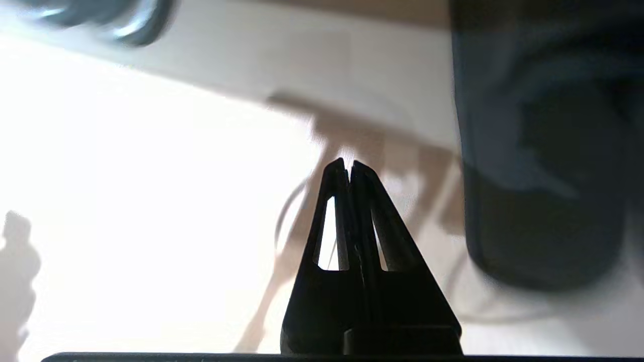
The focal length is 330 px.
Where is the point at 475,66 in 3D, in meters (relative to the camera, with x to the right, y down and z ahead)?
(0.093, -0.071, 0.198)

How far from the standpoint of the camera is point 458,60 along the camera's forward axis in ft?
0.652

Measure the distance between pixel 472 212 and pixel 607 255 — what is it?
9.4 cm

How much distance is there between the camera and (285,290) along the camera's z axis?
32.8 cm

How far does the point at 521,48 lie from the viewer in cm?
18.8

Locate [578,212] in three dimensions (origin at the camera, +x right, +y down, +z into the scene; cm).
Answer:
(17.5, 2.1, 22.0)

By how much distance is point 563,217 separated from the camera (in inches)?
9.11

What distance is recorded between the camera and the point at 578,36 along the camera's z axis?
179 millimetres

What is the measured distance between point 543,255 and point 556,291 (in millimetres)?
30

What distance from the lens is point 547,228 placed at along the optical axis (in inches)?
9.49

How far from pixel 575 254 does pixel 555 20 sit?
167 millimetres

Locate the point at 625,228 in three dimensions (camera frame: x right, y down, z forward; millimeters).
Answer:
(211, 32, 225)

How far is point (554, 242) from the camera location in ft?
0.795

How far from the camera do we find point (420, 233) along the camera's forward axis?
281 millimetres

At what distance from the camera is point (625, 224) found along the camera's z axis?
22.4cm
